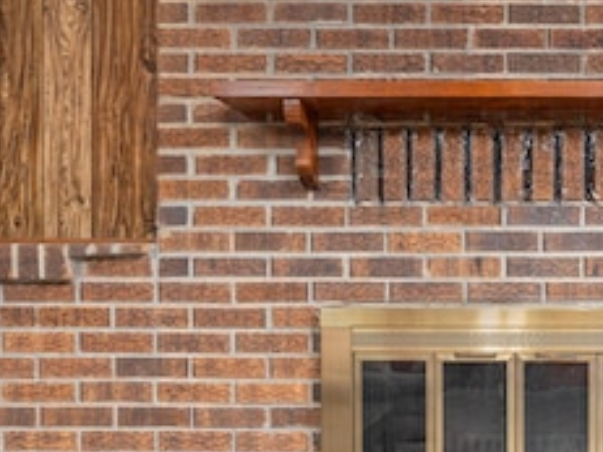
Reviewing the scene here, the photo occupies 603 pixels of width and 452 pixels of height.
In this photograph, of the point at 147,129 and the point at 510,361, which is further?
the point at 147,129

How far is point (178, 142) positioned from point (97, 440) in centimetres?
73

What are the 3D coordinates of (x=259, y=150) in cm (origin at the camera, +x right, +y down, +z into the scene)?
(-9, -18, 220)

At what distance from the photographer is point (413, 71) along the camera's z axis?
211cm

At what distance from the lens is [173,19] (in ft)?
7.37

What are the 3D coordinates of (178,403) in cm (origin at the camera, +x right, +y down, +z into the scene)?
(-28, 43, 220)

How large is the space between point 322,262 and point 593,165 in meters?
0.69

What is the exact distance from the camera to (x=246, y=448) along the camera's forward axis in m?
2.16

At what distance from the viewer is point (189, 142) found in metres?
2.23

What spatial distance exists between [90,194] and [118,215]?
9cm

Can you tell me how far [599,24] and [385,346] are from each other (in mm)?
913

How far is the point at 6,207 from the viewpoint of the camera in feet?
7.99

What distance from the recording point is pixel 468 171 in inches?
81.7

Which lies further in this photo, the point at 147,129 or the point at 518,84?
the point at 147,129

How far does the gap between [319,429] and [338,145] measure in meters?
0.68

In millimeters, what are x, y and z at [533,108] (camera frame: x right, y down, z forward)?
(540, -277, 2018)

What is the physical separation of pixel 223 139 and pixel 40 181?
505 millimetres

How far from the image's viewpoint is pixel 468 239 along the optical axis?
6.80 ft

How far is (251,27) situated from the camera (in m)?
2.20

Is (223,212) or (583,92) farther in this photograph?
(223,212)

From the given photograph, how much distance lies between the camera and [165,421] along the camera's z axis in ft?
7.25
